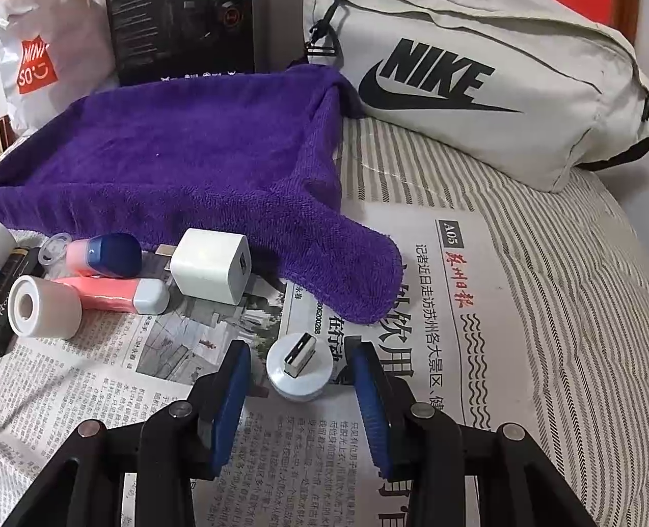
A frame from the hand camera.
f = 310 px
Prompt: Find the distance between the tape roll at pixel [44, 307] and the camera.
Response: 93 mm.

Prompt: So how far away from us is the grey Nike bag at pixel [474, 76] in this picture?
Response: 197 mm.

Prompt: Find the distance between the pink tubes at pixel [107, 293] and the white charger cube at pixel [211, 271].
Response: 59 mm.

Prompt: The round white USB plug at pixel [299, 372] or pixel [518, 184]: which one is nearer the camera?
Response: The round white USB plug at pixel [299, 372].

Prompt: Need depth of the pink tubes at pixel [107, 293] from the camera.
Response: 124 mm.

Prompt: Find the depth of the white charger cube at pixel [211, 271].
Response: 122 mm.

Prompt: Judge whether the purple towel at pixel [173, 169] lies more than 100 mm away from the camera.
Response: Yes.

